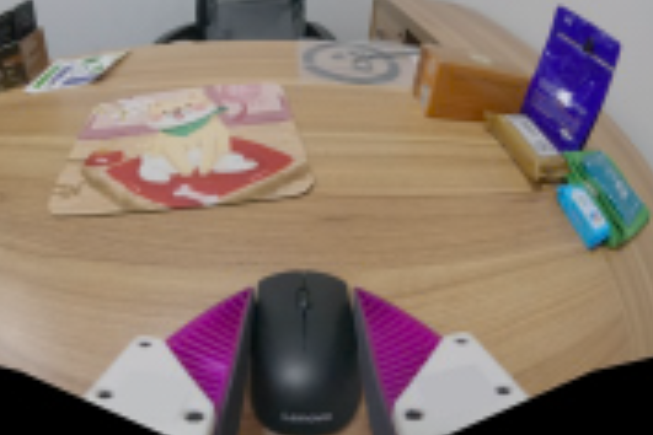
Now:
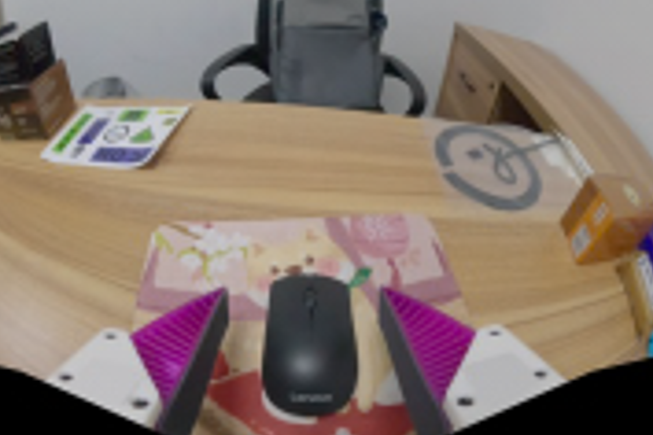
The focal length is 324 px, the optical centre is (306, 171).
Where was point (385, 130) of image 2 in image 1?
[267, 47]
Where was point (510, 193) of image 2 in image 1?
[364, 75]
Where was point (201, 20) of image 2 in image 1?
[152, 10]
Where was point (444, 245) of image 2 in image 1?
[289, 97]
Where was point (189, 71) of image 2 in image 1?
hidden
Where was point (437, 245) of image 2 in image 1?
[282, 95]
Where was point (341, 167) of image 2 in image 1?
[225, 66]
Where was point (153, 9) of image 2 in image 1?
[110, 3]
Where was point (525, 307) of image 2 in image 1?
[357, 131]
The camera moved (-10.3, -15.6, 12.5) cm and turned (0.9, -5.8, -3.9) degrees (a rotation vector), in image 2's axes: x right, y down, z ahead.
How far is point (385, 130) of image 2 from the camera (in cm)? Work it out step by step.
Match in image 1: (267, 47)
Lens distortion: too large to triangulate
Depth ~ 41.3 cm
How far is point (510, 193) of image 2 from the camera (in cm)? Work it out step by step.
Match in image 1: (364, 75)
Lens distortion: too large to triangulate
Depth ~ 33.1 cm
